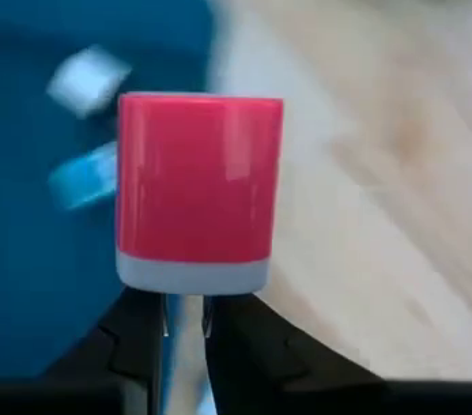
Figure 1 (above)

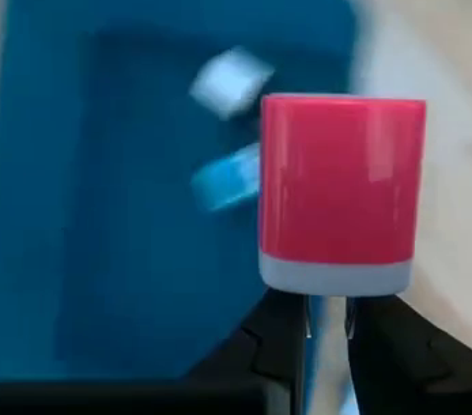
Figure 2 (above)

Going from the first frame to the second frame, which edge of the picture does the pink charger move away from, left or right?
Left
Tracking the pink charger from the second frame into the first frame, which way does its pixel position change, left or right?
Left
